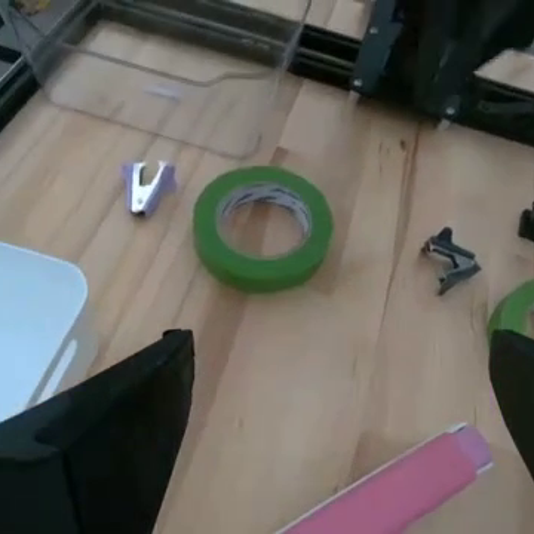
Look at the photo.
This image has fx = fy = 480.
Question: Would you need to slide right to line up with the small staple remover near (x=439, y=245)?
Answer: Yes

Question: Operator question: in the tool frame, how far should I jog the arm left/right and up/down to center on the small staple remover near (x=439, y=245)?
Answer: The gripper should go 0.112 m to the right and 0.071 m down.

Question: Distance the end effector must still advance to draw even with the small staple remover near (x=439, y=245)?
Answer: The small staple remover near (x=439, y=245): 0.321 m.

